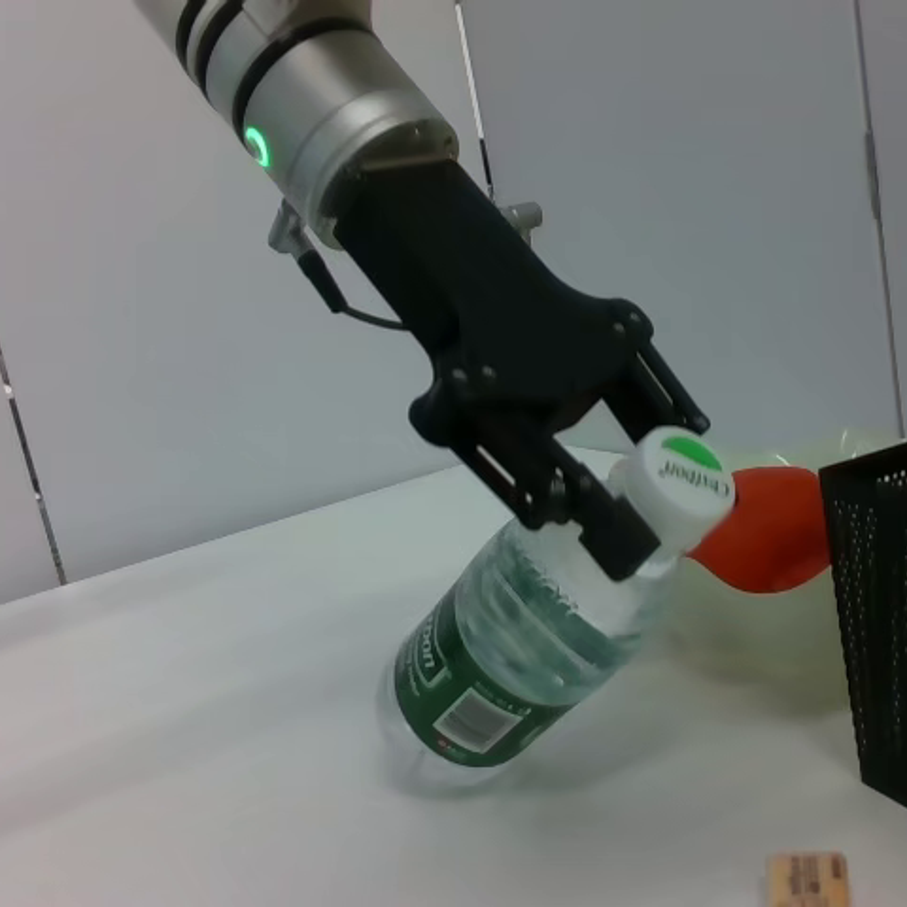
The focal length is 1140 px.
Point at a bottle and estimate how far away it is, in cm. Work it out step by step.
Pixel: (533, 628)
Opposite edges: (487, 543), (609, 675)
Apparent size = √((609 - 487)² + (675 - 543)²) = 180 px
Actual size ≈ 5.6 cm
Depth = focal length · actual size / apparent size = 1140 · 5.6 / 180 = 35.5 cm
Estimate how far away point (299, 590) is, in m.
0.719
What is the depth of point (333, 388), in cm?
93.8
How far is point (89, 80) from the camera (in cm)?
82.2
